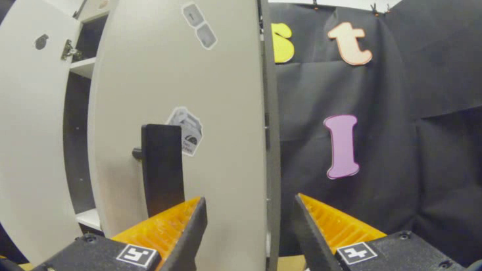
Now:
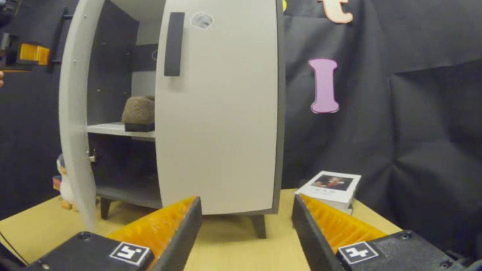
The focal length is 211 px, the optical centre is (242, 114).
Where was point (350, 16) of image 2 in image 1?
[368, 54]
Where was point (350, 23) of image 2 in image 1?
[369, 63]
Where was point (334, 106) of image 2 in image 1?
[353, 168]
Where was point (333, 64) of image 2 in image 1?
[352, 120]
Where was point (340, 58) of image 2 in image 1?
[360, 110]
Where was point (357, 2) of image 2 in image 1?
[374, 35]
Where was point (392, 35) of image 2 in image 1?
[417, 72]
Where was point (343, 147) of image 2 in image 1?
[362, 207]
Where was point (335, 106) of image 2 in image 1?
[355, 167]
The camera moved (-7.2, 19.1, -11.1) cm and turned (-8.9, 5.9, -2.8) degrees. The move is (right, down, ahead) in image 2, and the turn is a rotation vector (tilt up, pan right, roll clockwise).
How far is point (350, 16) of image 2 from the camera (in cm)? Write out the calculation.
In image 1: (368, 54)
Lens distortion: too large to triangulate
Depth ≈ 95.9 cm
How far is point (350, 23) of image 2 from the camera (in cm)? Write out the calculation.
In image 1: (369, 63)
Lens distortion: too large to triangulate
Depth ≈ 96.3 cm
